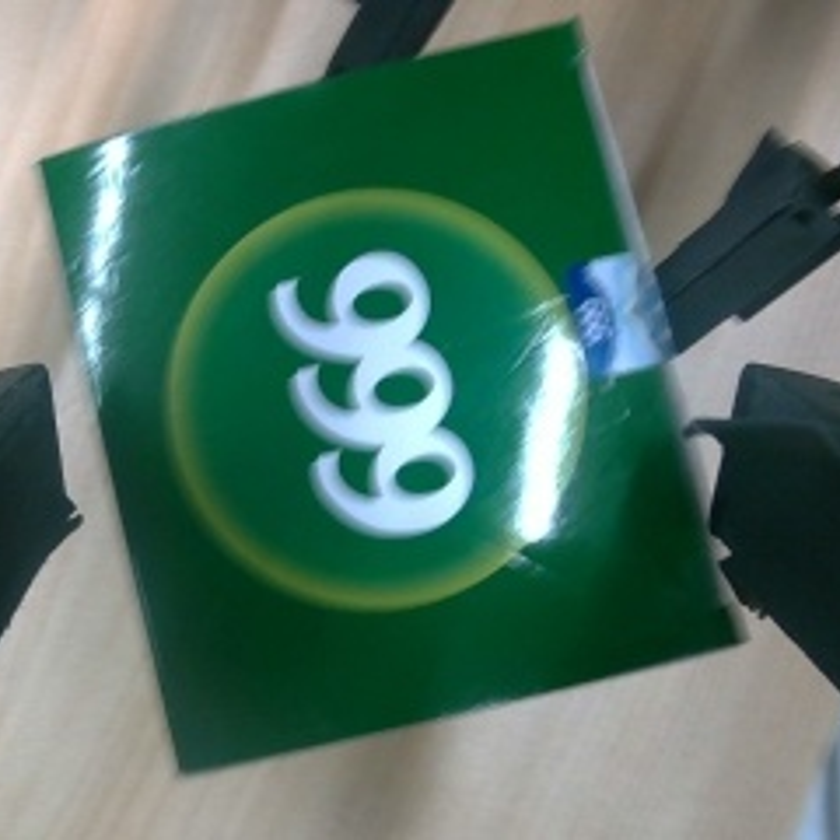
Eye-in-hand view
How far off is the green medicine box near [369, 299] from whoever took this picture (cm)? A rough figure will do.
10 cm

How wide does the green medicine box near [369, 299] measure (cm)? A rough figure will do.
7 cm

